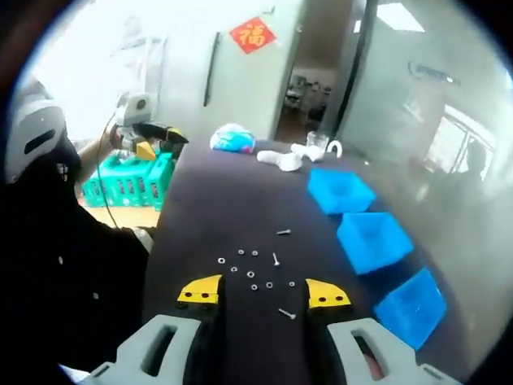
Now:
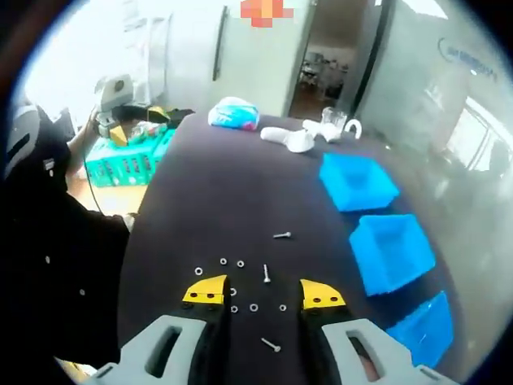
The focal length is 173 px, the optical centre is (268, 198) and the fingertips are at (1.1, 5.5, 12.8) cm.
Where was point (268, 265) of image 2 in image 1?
[276, 254]
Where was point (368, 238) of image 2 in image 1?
[353, 232]
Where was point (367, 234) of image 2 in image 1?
[351, 228]
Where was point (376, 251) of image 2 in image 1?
[360, 242]
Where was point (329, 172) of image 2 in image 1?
[316, 184]
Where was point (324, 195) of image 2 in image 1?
[313, 203]
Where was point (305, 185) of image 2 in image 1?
[296, 196]
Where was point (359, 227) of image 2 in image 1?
[343, 223]
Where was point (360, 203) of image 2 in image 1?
[343, 206]
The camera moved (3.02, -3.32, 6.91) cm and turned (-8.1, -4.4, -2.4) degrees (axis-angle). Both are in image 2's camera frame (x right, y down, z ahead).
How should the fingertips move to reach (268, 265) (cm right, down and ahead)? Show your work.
Match in image 1: (276, 254)
Lens distortion: small
Without the rotation = (276, 254) rotated by (8.1, 4.4, 2.4) degrees = (287, 229)
Shift in y = 229 − 265 = -36 px
Pixels from centre = 229 − 198 = 31 px
Depth = (focal length × move down − pixels from centre × move ahead) / shift = (173 × (-3.32) − 31 × 6.91) / (-36) = (-574.36 − 214.21) / (-36) = -788.57 / (-36) = 21.9 cm
Right of the camera ≈ 0.1 cm
Down from the camera ≈ 9.0 cm
From the fingertips = (right, down, depth) − fingertips = (0.1, 9.0, 21.9) − (1.1, 5.5, 12.8) = (-1.0, 3.5, 9.1) cm
If I closed now, would that point be between the fingertips? no
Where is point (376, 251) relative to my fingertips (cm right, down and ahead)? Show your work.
Match in image 1: (360, 242)
Lens distortion: too large to triangulate
Depth by eye ≈ 19.2 cm
Right of the camera ≈ 14.6 cm
Down from the camera ≈ 7.2 cm
From the fingertips = (right, down, depth) − fingertips = (14.6, 7.2, 19.2) − (1.1, 5.5, 12.8) = (13.5, 1.7, 6.4) cm
If I closed now, would that point be between the fingertips? no
